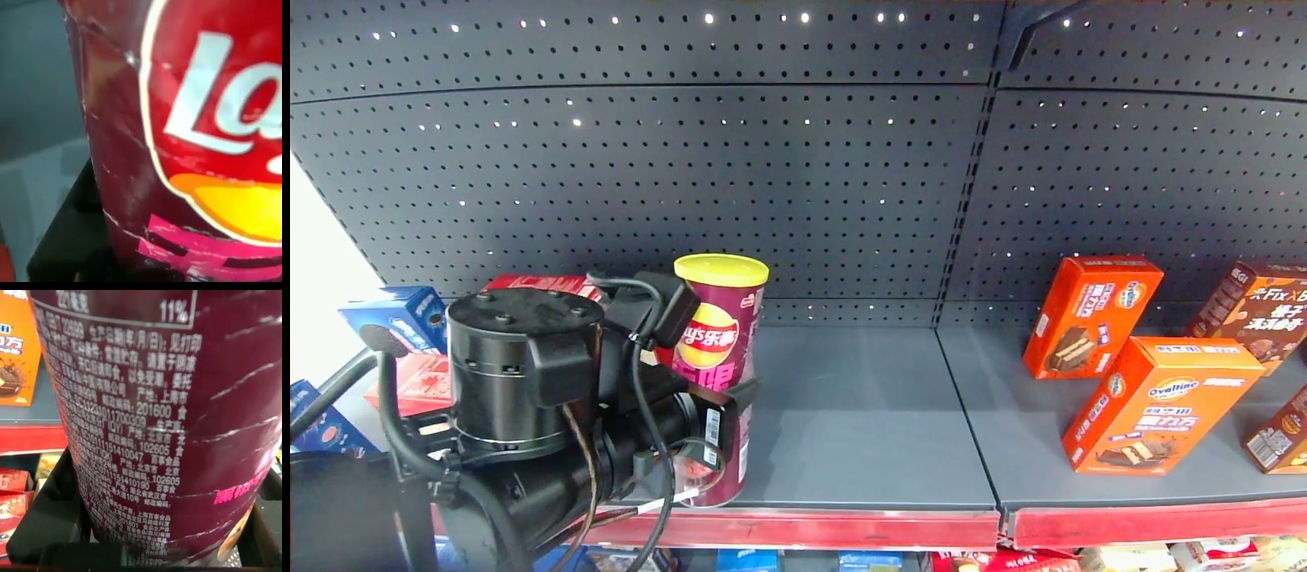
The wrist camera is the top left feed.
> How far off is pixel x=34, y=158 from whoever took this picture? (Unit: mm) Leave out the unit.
253
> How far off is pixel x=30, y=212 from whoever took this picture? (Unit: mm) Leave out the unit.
238
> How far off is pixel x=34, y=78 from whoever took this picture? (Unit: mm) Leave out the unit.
281
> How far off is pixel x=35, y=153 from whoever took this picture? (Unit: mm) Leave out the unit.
255
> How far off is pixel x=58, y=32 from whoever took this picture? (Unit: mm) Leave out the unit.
300
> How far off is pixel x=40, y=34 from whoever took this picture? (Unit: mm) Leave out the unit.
298
